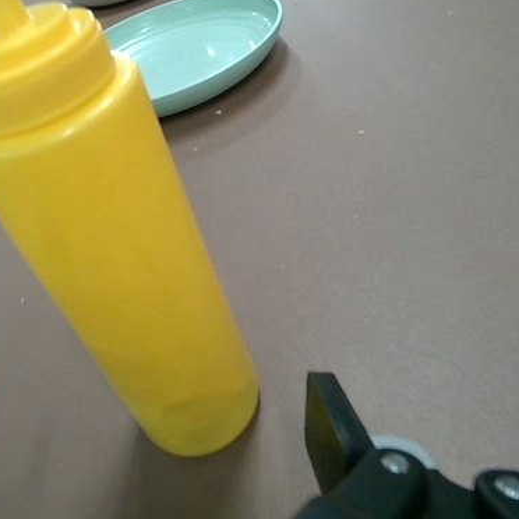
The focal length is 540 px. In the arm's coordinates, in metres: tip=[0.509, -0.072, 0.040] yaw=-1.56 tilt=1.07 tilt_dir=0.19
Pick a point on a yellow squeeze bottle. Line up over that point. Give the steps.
Yellow squeeze bottle: at (95, 233)
Spot straight below the gripper: (153, 383)
Offset right in the image ~ 0.009 m (as if seen from straight overhead; perspective puts the point's pixel left of the landing spot)
Offset up in the image ~ 0.000 m
Image right, in the arm's axes = (cos(yaw), sin(yaw)) = (cos(-1.56), sin(-1.56)) = (0.011, -1.000)
Image up, in the arm's axes = (-sin(yaw), cos(yaw)) = (1.000, 0.011)
Move = offset right * image right + offset up * image up = 0.009 * (0.011, -1.000) + 0.000 * (1.000, 0.011) = (0.000, -0.009) m
New position = tip + move = (0.509, -0.072) + (0.000, -0.009) = (0.509, -0.081) m
Length of the move = sqrt(0.000**2 + (-0.009)**2) = 0.009 m
Lined up before moving (within 0.02 m)? 0.009 < 0.02, so yes
